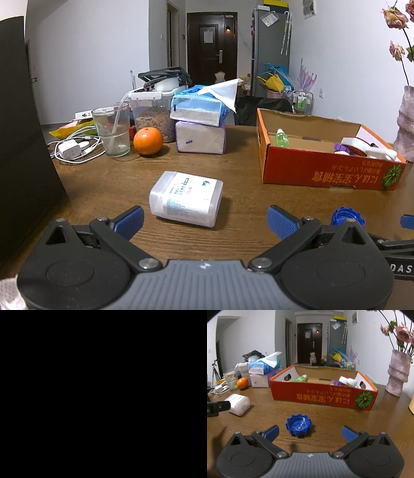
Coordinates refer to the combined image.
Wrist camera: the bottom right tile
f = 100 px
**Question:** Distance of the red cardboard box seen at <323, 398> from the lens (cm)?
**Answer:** Along the camera's viewing axis, the red cardboard box seen at <323, 398> is 27.0 cm out.

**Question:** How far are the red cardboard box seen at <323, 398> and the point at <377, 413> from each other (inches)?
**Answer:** In the real scene, the red cardboard box seen at <323, 398> and the point at <377, 413> are separated by 7.2 in, point to point.

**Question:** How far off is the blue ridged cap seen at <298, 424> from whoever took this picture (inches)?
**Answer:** Relative to the camera, the blue ridged cap seen at <298, 424> sits at a depth of 8.3 in.

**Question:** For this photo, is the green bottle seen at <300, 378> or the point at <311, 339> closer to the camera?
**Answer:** Measured from the camera, the closer of the green bottle seen at <300, 378> and the point at <311, 339> is the green bottle seen at <300, 378>.

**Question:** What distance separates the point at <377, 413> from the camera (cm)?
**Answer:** The point at <377, 413> sits 25.2 cm from the camera.

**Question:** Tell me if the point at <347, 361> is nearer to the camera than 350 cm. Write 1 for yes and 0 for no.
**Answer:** 1

